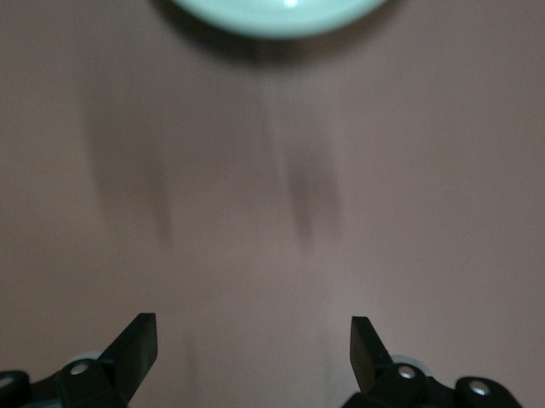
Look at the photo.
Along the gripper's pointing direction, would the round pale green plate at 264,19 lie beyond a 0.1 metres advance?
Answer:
No.
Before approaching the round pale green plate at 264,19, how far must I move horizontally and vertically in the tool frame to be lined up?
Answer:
0.004 metres to the right / 0.172 metres up.
